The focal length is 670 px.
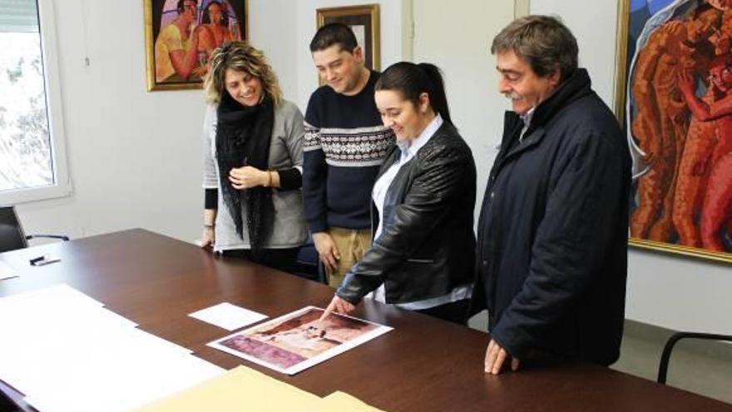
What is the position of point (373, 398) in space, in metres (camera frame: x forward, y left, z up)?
(1.21, -0.01, -0.35)

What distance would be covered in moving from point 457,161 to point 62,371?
3.32 feet

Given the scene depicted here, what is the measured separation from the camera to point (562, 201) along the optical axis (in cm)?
130

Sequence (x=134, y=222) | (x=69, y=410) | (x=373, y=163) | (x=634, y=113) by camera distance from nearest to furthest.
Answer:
(x=69, y=410) < (x=373, y=163) < (x=634, y=113) < (x=134, y=222)

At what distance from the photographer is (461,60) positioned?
155 inches

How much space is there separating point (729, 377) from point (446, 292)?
198 centimetres

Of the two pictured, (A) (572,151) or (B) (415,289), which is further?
(B) (415,289)

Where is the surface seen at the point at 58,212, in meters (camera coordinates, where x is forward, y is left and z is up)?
(3.61, 1.66, -0.04)

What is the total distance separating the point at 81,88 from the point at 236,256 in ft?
6.29

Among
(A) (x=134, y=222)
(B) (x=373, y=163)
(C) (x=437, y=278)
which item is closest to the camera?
(C) (x=437, y=278)

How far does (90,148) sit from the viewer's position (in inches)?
146

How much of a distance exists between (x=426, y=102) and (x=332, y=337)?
2.15 feet

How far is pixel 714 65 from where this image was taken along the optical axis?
2.94 meters

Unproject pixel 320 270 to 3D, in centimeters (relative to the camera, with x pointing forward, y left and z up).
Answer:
(235, 16, -23)

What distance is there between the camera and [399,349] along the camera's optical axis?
143 centimetres

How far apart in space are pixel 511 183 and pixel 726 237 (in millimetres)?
2045

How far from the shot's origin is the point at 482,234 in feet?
5.15

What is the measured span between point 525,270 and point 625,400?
347 mm

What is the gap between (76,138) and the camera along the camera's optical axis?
3648mm

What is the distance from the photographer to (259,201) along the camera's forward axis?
2.23 meters

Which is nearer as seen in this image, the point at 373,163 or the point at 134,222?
the point at 373,163

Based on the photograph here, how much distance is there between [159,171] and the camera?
13.3 ft

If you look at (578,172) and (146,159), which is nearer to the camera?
(578,172)
